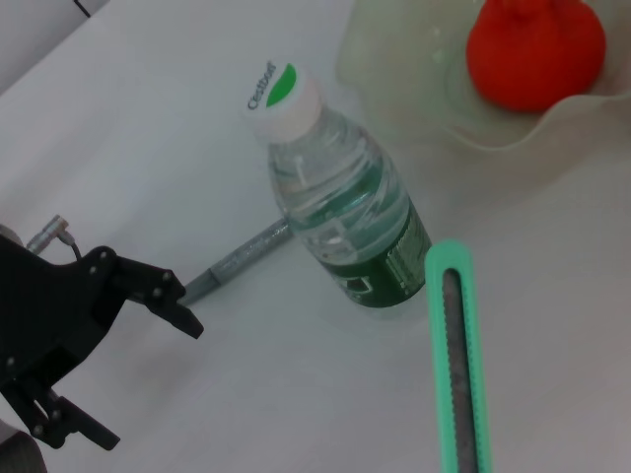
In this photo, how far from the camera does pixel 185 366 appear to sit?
406 mm

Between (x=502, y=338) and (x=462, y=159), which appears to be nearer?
(x=502, y=338)

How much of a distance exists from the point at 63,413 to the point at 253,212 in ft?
0.697

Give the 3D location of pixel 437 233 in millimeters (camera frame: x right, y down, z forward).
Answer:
(73, -3, 381)

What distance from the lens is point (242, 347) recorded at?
1.298ft

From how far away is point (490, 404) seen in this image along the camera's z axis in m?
0.315

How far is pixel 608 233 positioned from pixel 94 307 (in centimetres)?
27.5

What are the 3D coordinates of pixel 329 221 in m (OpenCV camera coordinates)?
(0.004, -0.008, 0.273)

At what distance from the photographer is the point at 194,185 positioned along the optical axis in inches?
19.47

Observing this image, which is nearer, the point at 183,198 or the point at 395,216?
the point at 395,216

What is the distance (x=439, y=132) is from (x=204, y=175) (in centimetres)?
19.7

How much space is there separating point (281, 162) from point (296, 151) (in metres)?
0.011

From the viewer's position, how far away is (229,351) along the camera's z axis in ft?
1.307

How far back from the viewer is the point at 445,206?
388 mm

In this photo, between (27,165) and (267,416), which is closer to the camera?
(267,416)

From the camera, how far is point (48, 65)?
27.43 inches

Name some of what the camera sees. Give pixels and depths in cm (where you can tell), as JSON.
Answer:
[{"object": "bottle", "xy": [345, 207], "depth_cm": 26.9}, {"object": "knife", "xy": [455, 356]}, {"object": "grey stick", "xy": [242, 258], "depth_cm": 42.0}]

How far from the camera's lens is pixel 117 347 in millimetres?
439
